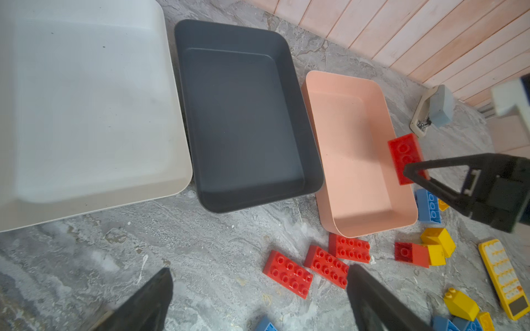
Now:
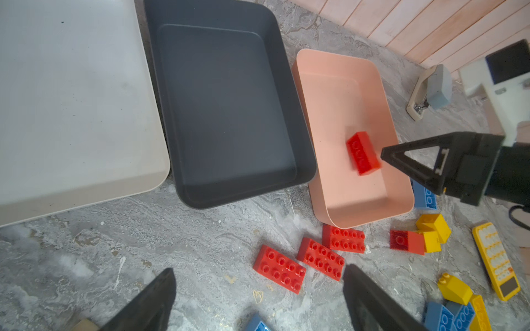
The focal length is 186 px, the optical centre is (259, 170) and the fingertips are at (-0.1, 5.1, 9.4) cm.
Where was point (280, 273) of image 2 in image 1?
[288, 278]
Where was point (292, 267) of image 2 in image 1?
[300, 272]
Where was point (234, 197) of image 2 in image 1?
[247, 203]
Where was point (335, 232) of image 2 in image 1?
[341, 241]
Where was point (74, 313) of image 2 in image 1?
[101, 304]
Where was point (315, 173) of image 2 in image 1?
[322, 184]
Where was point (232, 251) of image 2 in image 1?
[243, 255]
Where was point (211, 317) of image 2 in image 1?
[223, 317]
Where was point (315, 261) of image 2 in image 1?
[321, 268]
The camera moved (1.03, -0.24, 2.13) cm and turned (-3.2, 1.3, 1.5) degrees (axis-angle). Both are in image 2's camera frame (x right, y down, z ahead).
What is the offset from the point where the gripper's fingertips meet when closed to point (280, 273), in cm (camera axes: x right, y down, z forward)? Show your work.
In image 1: (288, 278)
Lens distortion: small
Without the rotation = (288, 278) rotated by (3.2, -1.3, -1.5) degrees = (285, 263)
Shift in y = 263 - 273 = -10 px
Pixels from centre = 263 - 170 = 93 px
Depth = (focal length · move down - pixels from centre · move ahead) / shift = (186 · (-0.24) - 93 · 2.13) / (-10) = (-44.64 - 198.09) / (-10) = -242.73 / (-10) = 24.3 cm
Right of the camera ≈ 2.7 cm
Down from the camera ≈ 12.6 cm
Offset = (right, down, depth) - fingertips = (2.7, 12.6, 24.3) - (-0.1, 5.1, 9.4) = (2.8, 7.5, 14.9) cm
Between the fingers? no
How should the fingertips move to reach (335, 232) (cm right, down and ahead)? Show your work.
In image 1: (341, 241)
Lens distortion: small
Without the rotation = (341, 241) rotated by (3.2, -1.3, -1.5) degrees = (336, 227)
Shift in y = 227 - 232 = -5 px, too small to triangulate
Depth by eye ≈ 27.8 cm
Right of the camera ≈ 11.4 cm
Down from the camera ≈ 8.7 cm
Offset = (right, down, depth) - fingertips = (11.4, 8.7, 27.8) - (-0.1, 5.1, 9.4) = (11.5, 3.6, 18.4) cm
Between the fingers? no
